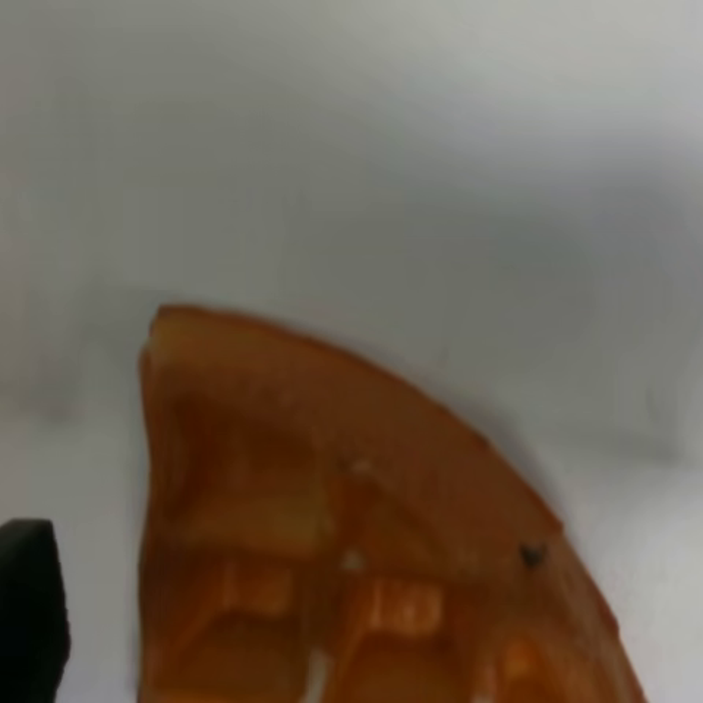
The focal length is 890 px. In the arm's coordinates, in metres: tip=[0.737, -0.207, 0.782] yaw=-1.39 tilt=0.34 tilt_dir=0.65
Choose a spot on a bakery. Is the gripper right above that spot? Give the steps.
Bakery: at (362, 544)
Going straight down, the gripper lands at: (425, 574)
Error right in the picture ≈ -0.008 m
Error up in the picture ≈ 0.005 m
Picture right, in the arm's axes = (cos(yaw), sin(yaw)) = (cos(-1.39), sin(-1.39)) = (0.180, -0.984)
Picture up, in the arm's axes = (-sin(yaw), cos(yaw)) = (0.984, 0.180)
Move = error right × picture right + error up × picture up = -0.008 × (0.180, -0.984) + 0.005 × (0.984, 0.180) = (0.003, 0.009) m
Goal = tip + move = (0.737, -0.207) + (0.003, 0.009) = (0.740, -0.198) m
Distance to move = √(0.003² + 0.009²) = 0.009 m
Lined up (within 0.02 m)? 0.009 < 0.02, so yes
